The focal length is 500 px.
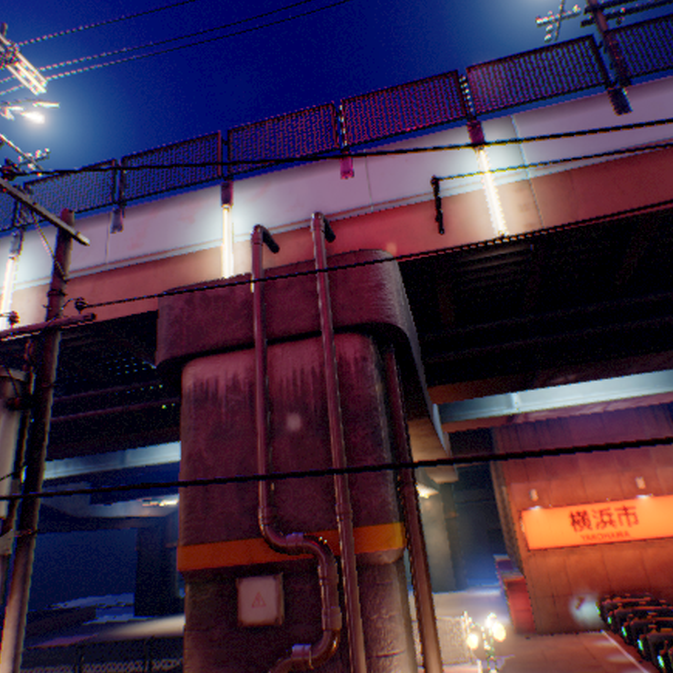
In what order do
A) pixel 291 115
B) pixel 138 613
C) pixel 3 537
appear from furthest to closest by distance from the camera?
pixel 138 613, pixel 291 115, pixel 3 537

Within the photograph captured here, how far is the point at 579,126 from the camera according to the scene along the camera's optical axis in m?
8.62

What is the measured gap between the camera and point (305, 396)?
7.55m

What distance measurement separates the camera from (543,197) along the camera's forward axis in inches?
331

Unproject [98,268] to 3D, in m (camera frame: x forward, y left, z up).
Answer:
(10.36, 4.93, 1.43)

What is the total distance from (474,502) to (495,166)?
41536 mm

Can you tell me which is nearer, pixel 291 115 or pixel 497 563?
pixel 291 115

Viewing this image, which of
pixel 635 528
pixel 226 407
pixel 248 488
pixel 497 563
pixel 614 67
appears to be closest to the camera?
pixel 248 488

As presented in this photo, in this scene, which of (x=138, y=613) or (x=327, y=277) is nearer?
(x=327, y=277)

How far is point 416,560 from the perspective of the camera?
6910 millimetres

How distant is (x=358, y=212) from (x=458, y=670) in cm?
1276

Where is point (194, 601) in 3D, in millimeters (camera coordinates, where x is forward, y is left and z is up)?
(7106, 1988, -3695)

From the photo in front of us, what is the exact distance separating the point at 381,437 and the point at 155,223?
6606 mm

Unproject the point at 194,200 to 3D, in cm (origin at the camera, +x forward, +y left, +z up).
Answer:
(1028, 294, 284)

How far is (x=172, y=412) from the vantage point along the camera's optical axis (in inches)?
503

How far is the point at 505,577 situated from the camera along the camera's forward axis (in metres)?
21.5

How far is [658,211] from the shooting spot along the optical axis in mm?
7859

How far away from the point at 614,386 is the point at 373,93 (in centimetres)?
1164

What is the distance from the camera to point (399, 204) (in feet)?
29.7

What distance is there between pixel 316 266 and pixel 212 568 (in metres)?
4.68

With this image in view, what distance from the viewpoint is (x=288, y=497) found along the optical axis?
7.14 meters

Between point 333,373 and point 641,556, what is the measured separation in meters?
19.8

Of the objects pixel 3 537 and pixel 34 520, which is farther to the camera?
pixel 34 520
